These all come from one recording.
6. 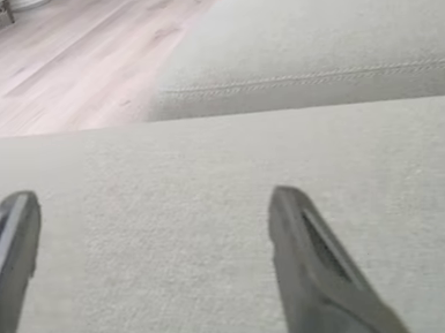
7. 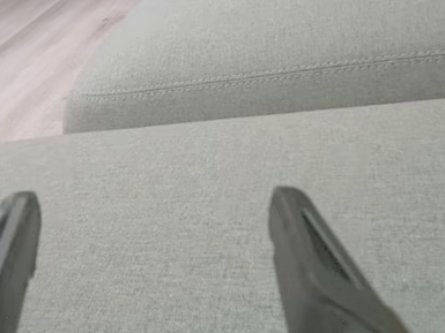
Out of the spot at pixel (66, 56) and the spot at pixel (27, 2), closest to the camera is the spot at pixel (66, 56).
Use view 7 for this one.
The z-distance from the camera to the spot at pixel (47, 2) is 2620 mm.
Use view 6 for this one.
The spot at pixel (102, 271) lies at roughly 313 mm from the camera.
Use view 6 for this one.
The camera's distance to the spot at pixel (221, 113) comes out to 665 mm.
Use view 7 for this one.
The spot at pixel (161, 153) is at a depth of 364 mm.
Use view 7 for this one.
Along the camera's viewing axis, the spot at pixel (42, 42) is 2057 mm out.
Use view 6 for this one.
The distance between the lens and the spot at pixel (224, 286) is 283 mm.
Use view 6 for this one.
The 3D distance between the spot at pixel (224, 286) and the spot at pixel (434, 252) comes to 98 mm.
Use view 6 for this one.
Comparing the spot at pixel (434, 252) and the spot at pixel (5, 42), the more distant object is the spot at pixel (5, 42).
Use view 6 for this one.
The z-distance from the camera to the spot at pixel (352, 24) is 669 mm.
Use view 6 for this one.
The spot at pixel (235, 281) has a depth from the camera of 284 mm.
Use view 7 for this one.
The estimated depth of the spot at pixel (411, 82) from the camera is 517 mm.
